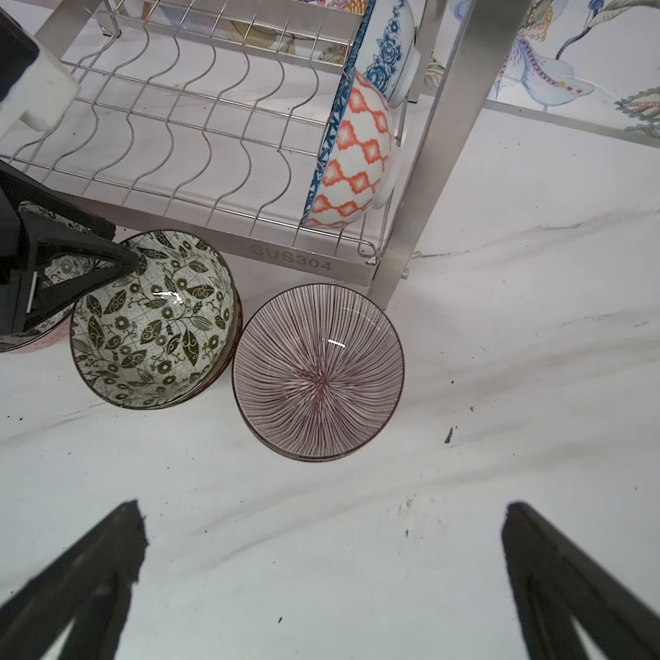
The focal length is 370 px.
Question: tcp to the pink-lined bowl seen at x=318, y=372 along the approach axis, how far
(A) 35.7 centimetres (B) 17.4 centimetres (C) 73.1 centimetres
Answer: B

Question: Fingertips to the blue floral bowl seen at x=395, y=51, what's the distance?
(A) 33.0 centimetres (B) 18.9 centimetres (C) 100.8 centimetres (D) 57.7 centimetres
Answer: A

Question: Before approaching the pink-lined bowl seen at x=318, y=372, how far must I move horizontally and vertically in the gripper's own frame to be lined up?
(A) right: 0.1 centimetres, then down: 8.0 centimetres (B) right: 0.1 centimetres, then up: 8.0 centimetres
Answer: A

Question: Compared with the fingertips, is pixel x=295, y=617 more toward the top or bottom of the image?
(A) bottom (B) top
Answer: A

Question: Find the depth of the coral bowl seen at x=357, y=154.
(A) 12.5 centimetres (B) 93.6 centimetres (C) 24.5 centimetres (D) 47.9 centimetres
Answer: C

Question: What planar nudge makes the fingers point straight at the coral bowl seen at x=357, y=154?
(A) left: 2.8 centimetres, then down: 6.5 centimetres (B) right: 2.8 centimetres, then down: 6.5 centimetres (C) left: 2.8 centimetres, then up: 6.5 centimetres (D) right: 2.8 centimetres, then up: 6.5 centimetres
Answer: D

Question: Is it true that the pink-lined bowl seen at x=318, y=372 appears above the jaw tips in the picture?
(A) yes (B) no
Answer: A

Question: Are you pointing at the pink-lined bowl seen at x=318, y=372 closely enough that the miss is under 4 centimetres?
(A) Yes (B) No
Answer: B

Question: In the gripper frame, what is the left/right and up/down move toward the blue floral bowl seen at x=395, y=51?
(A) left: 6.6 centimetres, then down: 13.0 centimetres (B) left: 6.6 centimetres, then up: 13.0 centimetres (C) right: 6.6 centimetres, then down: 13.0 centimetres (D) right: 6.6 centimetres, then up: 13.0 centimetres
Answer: D

